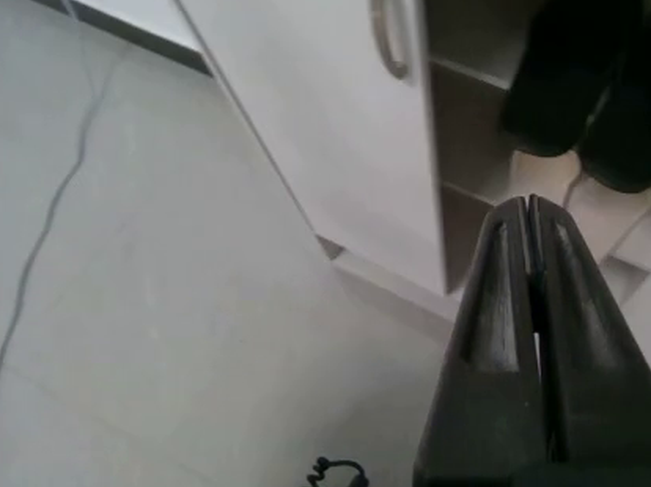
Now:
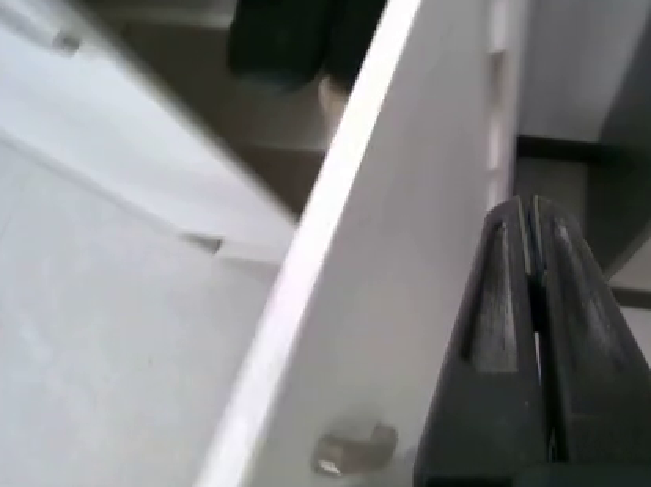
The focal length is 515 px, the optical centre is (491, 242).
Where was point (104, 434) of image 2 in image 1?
[184, 393]
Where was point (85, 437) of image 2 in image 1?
[167, 390]
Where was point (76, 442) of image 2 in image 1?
[157, 392]
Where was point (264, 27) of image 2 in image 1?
[536, 98]
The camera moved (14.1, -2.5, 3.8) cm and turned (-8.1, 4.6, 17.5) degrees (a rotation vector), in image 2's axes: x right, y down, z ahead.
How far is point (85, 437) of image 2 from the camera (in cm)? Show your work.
Match in image 1: (167, 390)
Lens distortion: small
With the camera's turn undone = (167, 390) rotated by (8.1, -4.6, -17.5) degrees = (173, 416)
Shift in x = 173 - 85 = 88 px
Pixels from centre = 173 - 491 = -318 px
Depth = (focal length · move right - pixels from centre · move ahead) / shift = (515 · 14.1 - (-318) · 3.8) / 88 = (7261.5 - (-1208.4)) / 88 = 8469.9 / 88 = 96.2 cm
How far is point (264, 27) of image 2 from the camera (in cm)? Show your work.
Match in image 1: (536, 98)
Lens distortion: small
With the camera's turn undone = (536, 98) rotated by (8.1, -4.6, -17.5) degrees = (437, 16)
Shift in x = 437 - 264 = 173 px
Pixels from centre = 437 - 491 = -54 px
Depth = (focal length · move right - pixels from centre · move ahead) / shift = (515 · 14.1 - (-54) · 3.8) / 173 = (7261.5 - (-205.2)) / 173 = 7466.7 / 173 = 43.2 cm
